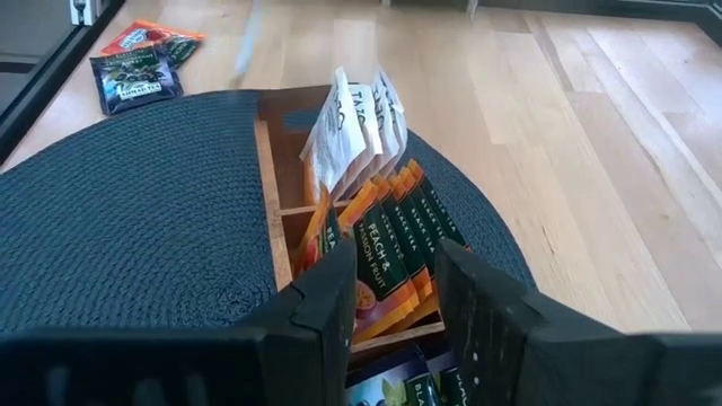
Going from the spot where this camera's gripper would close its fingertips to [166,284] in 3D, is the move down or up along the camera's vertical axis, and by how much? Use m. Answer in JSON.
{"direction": "down", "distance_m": 0.031}

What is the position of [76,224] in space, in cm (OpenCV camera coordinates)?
(-18.8, 1.4, 23.8)

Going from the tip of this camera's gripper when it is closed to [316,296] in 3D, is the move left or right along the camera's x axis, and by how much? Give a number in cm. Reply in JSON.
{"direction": "left", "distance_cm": 1.9}

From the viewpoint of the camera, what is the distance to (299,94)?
237mm

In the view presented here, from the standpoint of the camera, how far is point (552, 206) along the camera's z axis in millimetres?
282

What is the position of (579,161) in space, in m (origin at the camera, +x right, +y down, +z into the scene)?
(0.187, -0.036, 0.313)

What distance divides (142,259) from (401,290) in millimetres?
168

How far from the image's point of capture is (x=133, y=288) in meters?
0.218

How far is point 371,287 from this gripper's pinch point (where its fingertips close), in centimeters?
7.1

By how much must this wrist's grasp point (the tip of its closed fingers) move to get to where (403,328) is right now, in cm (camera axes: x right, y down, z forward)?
(0.8, 4.0, 6.1)

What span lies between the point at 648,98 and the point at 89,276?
51.1cm

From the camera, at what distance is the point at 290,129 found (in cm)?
24.6

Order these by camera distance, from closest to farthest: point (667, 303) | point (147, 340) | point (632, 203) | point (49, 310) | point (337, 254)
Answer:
point (147, 340), point (337, 254), point (49, 310), point (667, 303), point (632, 203)

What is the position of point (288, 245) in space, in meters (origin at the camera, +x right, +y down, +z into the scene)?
(-0.043, 0.024, 0.211)

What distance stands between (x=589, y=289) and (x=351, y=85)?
0.672ft

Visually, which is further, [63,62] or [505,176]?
[63,62]

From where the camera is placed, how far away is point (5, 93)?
30.3 cm

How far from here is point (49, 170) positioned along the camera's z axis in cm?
26.1

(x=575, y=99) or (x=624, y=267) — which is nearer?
(x=624, y=267)

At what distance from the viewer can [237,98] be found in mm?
324

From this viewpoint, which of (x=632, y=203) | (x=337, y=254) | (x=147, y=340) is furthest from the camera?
(x=632, y=203)

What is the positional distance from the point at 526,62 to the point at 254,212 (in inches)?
13.11

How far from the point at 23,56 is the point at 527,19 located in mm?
540

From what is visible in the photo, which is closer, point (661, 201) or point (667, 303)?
point (667, 303)

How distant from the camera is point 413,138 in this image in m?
0.310

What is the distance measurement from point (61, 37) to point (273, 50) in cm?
20.5

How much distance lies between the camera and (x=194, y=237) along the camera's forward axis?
0.790ft
